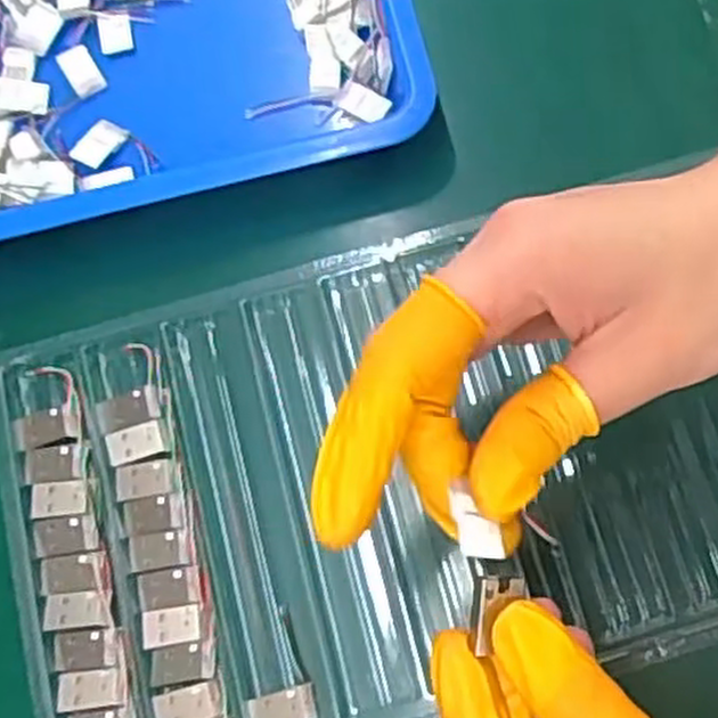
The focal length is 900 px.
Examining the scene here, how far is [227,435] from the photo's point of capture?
320mm

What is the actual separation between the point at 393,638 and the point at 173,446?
0.325 ft

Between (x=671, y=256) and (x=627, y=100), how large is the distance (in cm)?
16.3

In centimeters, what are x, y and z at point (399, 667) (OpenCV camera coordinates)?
(1.4, 9.9, 28.7)

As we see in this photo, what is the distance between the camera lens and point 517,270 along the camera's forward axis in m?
0.200

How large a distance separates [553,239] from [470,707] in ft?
0.352

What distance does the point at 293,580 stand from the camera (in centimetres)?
30.0

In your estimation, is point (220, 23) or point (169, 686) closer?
point (169, 686)

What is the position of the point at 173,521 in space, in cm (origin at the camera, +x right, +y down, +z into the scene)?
(-5.9, 5.4, 30.9)

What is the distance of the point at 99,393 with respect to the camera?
1.089ft

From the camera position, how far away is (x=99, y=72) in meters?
0.370

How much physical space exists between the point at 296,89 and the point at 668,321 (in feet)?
0.668

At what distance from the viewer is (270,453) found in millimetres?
317

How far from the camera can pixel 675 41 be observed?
13.46 inches

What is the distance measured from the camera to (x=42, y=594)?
1.019 ft

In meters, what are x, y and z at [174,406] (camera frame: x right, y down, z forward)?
(-0.061, 0.017, 0.324)

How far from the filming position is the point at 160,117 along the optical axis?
14.28 inches

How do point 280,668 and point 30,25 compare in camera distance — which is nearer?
point 280,668

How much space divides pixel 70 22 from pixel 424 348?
24.9cm

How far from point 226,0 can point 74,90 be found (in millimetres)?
68

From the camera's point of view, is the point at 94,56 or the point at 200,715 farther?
the point at 94,56
